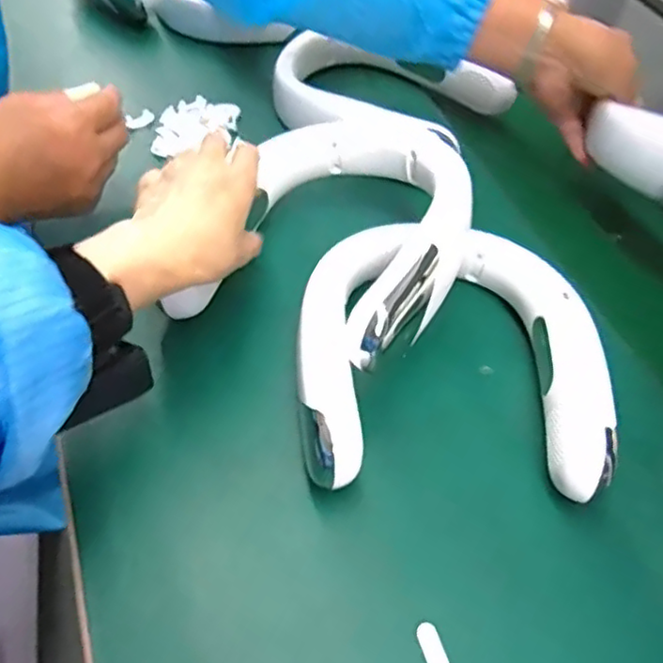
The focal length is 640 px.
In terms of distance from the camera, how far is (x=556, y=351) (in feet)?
1.314

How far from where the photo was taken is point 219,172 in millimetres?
384

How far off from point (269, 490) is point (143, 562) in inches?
3.12

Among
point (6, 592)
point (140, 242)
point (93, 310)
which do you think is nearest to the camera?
point (93, 310)

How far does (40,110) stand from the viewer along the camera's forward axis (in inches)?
16.17

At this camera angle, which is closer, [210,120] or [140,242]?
[140,242]

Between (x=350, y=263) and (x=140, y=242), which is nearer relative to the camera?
(x=140, y=242)

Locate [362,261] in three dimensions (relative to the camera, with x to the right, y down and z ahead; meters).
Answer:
(0.021, -0.047, 0.431)

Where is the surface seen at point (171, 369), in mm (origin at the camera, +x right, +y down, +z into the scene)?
(-105, 25, 414)

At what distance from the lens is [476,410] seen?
1.336ft

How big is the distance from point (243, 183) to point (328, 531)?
0.692 ft

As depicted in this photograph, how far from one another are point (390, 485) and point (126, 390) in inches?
6.29

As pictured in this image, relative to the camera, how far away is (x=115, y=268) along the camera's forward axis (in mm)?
303

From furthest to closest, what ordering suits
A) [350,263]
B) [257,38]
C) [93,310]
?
1. [257,38]
2. [350,263]
3. [93,310]

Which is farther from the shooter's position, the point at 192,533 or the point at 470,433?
the point at 470,433

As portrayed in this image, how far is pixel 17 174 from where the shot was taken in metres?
0.403

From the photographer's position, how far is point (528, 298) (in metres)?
0.441

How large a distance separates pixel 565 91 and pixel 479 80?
0.408 feet

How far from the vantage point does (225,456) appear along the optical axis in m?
0.378

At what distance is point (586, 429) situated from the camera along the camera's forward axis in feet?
1.166

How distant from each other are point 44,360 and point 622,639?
312 mm

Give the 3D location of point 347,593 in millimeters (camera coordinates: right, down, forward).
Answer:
(9, 140, 331)

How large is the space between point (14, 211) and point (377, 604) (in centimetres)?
33.6
